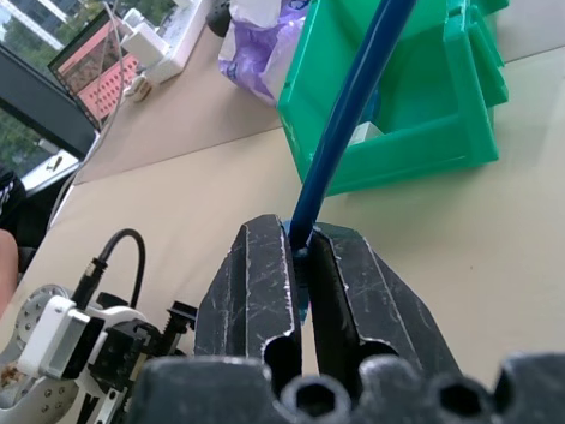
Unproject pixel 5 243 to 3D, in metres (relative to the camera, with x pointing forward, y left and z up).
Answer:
(0.939, 0.571, -0.064)

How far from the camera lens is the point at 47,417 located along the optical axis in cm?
32.6

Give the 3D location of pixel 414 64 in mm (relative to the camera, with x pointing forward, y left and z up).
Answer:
(347, -94, 106)

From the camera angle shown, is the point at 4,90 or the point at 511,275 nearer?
the point at 511,275

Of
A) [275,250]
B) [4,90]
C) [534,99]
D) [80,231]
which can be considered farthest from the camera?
[4,90]

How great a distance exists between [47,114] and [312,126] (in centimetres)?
134.9

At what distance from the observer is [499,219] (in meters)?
0.25

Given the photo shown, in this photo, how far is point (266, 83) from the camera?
0.41 meters

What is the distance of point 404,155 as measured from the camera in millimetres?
276

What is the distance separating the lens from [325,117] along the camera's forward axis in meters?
0.32

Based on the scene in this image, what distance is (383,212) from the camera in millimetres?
305

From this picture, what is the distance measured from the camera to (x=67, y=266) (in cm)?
60.2

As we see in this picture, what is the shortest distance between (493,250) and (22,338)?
0.30 metres

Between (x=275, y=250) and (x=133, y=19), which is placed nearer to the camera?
(x=275, y=250)

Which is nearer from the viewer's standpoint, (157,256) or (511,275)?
(511,275)

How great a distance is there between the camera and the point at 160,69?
648 millimetres

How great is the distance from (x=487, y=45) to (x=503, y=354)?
16.0cm

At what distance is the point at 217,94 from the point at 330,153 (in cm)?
48.1

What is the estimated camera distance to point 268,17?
0.39m

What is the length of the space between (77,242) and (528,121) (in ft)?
1.80

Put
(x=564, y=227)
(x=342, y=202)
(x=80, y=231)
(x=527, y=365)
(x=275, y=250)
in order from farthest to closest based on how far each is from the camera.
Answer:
(x=80, y=231) > (x=342, y=202) > (x=564, y=227) > (x=275, y=250) > (x=527, y=365)

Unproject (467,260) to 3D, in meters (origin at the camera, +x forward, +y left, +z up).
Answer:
(0.251, -0.096, -0.025)

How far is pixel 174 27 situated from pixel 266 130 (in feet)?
1.08
